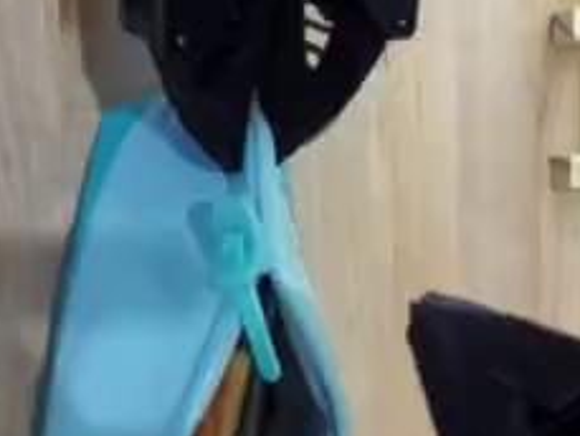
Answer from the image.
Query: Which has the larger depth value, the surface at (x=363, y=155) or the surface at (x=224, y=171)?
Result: the surface at (x=363, y=155)
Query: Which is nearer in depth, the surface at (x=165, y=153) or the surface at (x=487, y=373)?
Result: the surface at (x=487, y=373)
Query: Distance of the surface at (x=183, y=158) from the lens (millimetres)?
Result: 324mm
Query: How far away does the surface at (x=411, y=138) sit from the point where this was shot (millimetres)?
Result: 429mm
